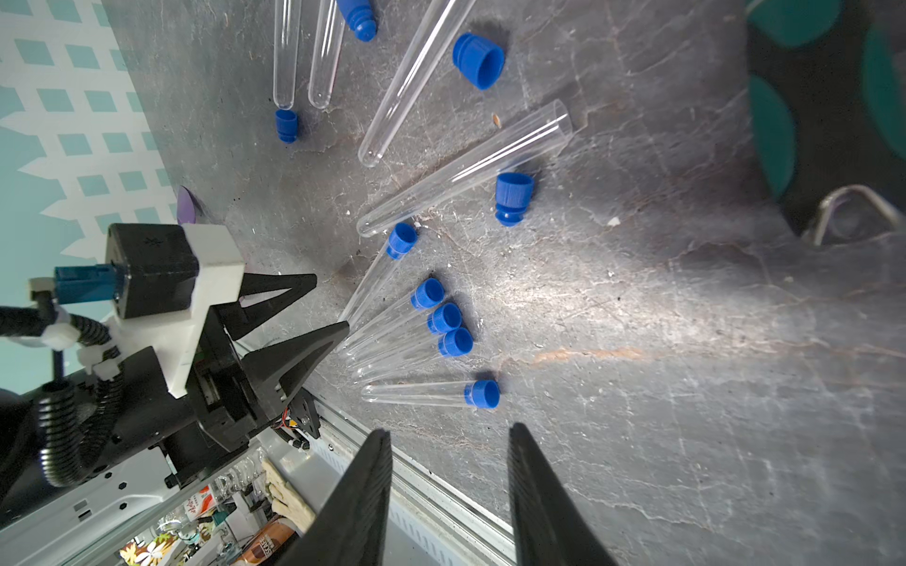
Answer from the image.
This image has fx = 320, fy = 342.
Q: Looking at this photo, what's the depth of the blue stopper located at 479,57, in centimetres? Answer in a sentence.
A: The blue stopper located at 479,57 sits 12.8 centimetres from the camera.
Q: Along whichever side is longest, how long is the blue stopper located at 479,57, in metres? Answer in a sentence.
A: In real life, the blue stopper located at 479,57 is about 0.022 metres long.
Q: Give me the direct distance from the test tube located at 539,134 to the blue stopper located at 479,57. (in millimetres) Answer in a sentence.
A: The Euclidean distance from the test tube located at 539,134 to the blue stopper located at 479,57 measures 38 millimetres.
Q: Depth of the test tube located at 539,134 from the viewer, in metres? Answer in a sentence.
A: From the viewpoint of this photo, the test tube located at 539,134 is 0.136 metres away.
